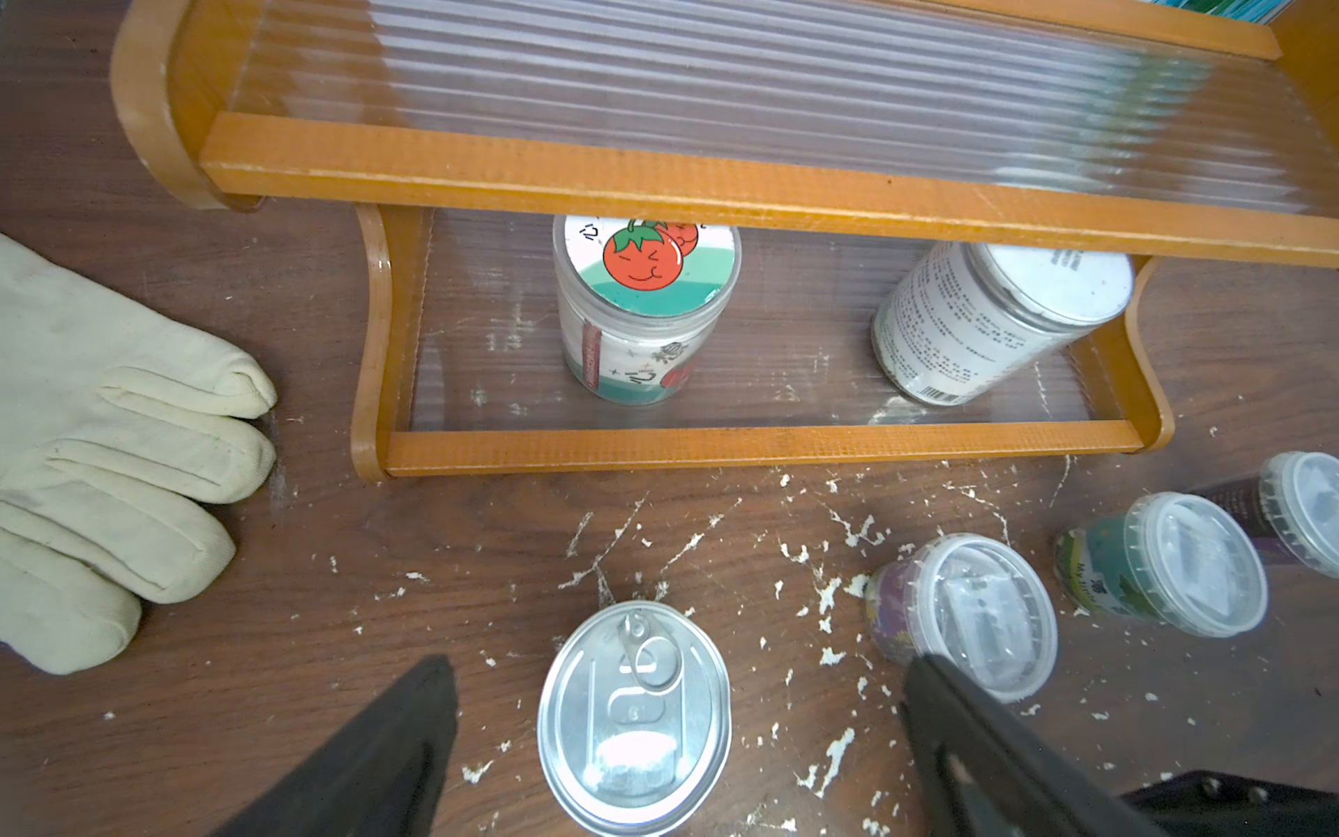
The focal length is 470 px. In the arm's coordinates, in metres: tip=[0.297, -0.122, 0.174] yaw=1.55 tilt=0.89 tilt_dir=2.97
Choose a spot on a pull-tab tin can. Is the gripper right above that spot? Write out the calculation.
Pull-tab tin can: at (634, 702)
Going straight down, the gripper lands at: (626, 654)
Offset right in the image ~ 0.004 m
Offset up in the image ~ -0.016 m
Image right, in the arm's axes = (cos(yaw), sin(yaw)) = (cos(1.55), sin(1.55)) = (0.021, 1.000)
Image up, in the arm's axes = (-sin(yaw), cos(yaw)) = (-1.000, 0.021)
Move = offset right * image right + offset up * image up = 0.004 * (0.021, 1.000) + (-0.016) * (-1.000, 0.021) = (0.016, 0.004) m
New position = tip + move = (0.297, -0.122) + (0.016, 0.004) = (0.313, -0.118) m
Distance to move = sqrt(0.016**2 + 0.004**2) = 0.016 m
Lined up (within 0.02 m)? 0.016 < 0.02, so yes
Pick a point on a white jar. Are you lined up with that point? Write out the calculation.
White jar: at (648, 277)
Going straight down, the gripper lands at: (626, 654)
Offset right in the image ~ 0.000 m
Offset up in the image ~ 0.137 m
Image right, in the arm's axes = (cos(yaw), sin(yaw)) = (cos(1.55), sin(1.55)) = (0.021, 1.000)
Image up, in the arm's axes = (-sin(yaw), cos(yaw)) = (-1.000, 0.021)
Move = offset right * image right + offset up * image up = 0.000 * (0.021, 1.000) + 0.137 * (-1.000, 0.021) = (-0.137, 0.003) m
New position = tip + move = (0.297, -0.122) + (-0.137, 0.003) = (0.160, -0.119) m
Distance to move = sqrt((-0.137)**2 + 0.003**2) = 0.137 m
Lined up (within 0.02 m)? 0.137 >= 0.02, so no
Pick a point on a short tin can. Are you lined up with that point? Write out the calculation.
Short tin can: at (983, 306)
Going straight down, the gripper lands at: (626, 654)
Offset right in the image ~ 0.168 m
Offset up in the image ~ 0.147 m
Image right, in the arm's axes = (cos(yaw), sin(yaw)) = (cos(1.55), sin(1.55)) = (0.021, 1.000)
Image up, in the arm's axes = (-sin(yaw), cos(yaw)) = (-1.000, 0.021)
Move = offset right * image right + offset up * image up = 0.168 * (0.021, 1.000) + 0.147 * (-1.000, 0.021) = (-0.143, 0.171) m
New position = tip + move = (0.297, -0.122) + (-0.143, 0.171) = (0.154, 0.049) m
Distance to move = sqrt((-0.143)**2 + 0.171**2) = 0.223 m
Lined up (within 0.02 m)? 0.223 >= 0.02, so no
